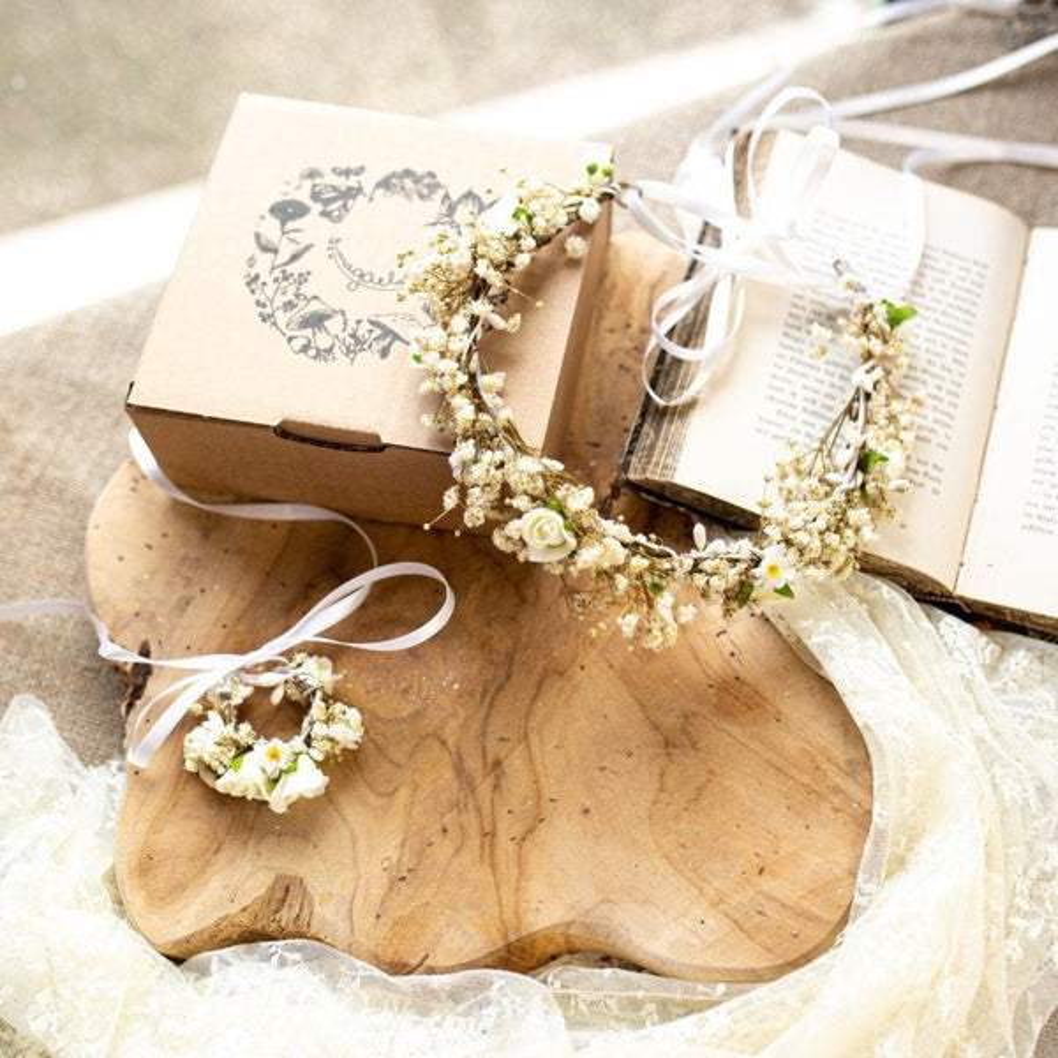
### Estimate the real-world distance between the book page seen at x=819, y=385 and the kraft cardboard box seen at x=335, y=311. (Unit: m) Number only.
0.184

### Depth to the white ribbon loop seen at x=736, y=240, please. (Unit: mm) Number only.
749

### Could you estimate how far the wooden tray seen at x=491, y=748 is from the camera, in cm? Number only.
71.9

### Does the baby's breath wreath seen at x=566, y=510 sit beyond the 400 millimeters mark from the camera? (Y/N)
Y

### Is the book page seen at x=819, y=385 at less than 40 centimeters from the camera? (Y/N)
N

